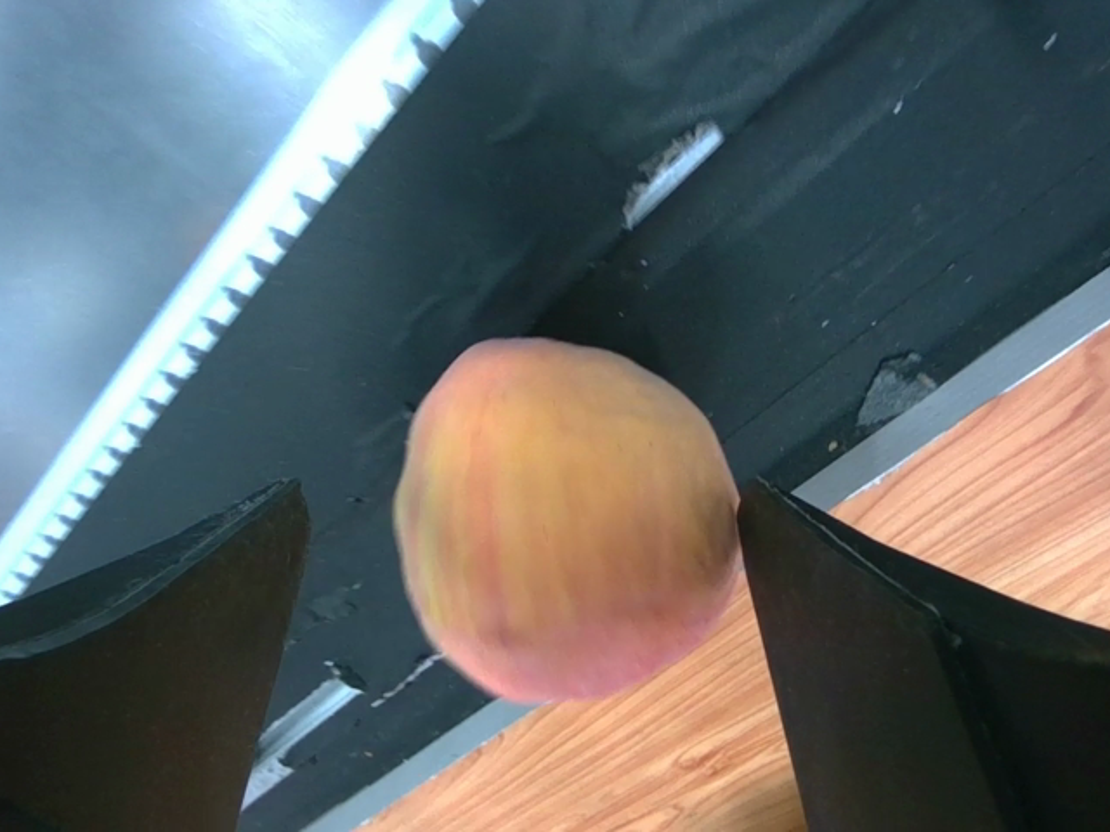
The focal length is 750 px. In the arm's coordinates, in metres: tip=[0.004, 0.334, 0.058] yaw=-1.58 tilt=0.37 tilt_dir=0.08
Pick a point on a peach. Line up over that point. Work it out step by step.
Peach: pixel (576, 503)
Spot straight below the gripper: (520, 499)
Error right in the image ≈ 0.011 m
Error up in the image ≈ 0.007 m
Image right, in the arm's axes = (cos(yaw), sin(yaw)) = (cos(-1.58), sin(-1.58)) = (-0.009, -1.000)
Image up, in the arm's axes = (-sin(yaw), cos(yaw)) = (1.000, -0.009)
Move = error right × image right + error up × image up = 0.011 × (-0.009, -1.000) + 0.007 × (1.000, -0.009) = (0.007, -0.011) m
Target = tip + move = (0.004, 0.334) + (0.007, -0.011) = (0.011, 0.323) m
Distance to move = √(0.007² + (-0.011)²) = 0.013 m
Lined up before the move (within 0.02 m)? 0.013 < 0.02, so yes
